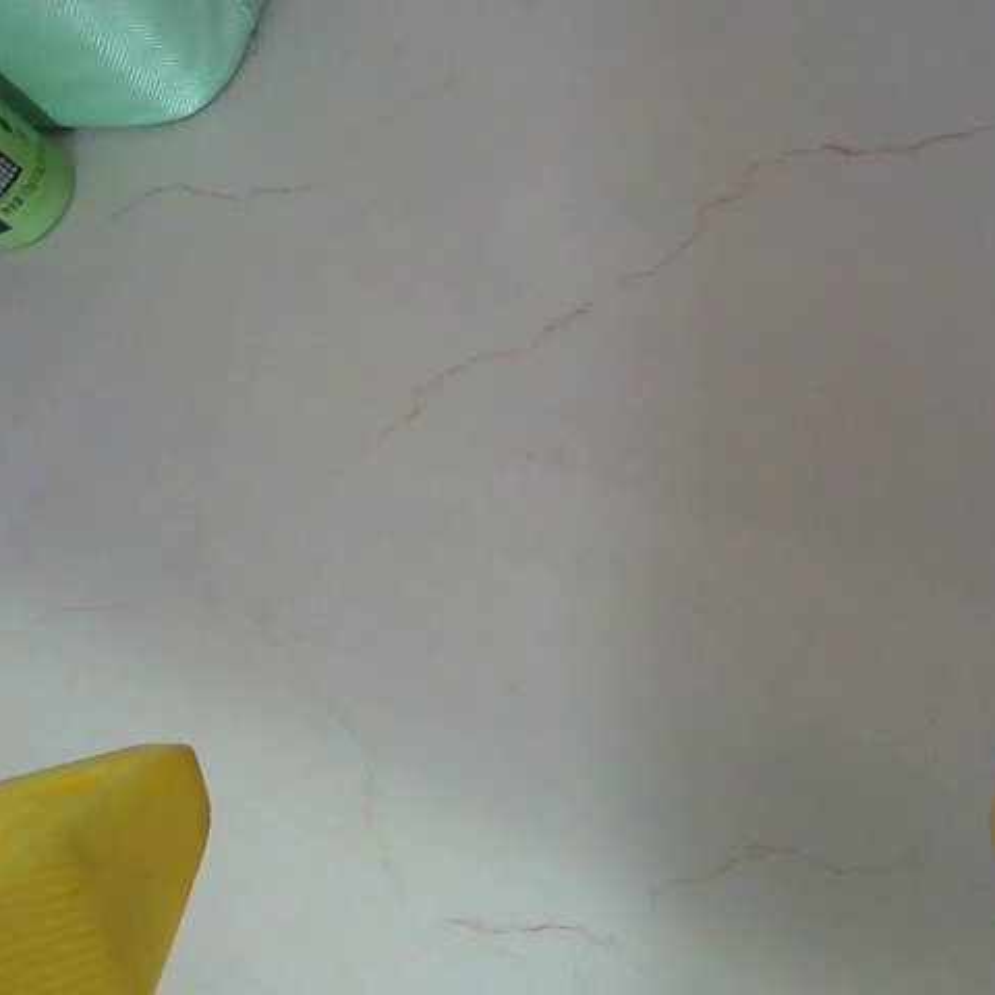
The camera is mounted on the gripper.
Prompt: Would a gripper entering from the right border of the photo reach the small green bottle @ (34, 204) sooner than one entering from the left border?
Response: no

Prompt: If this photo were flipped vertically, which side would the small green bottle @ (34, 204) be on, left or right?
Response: left

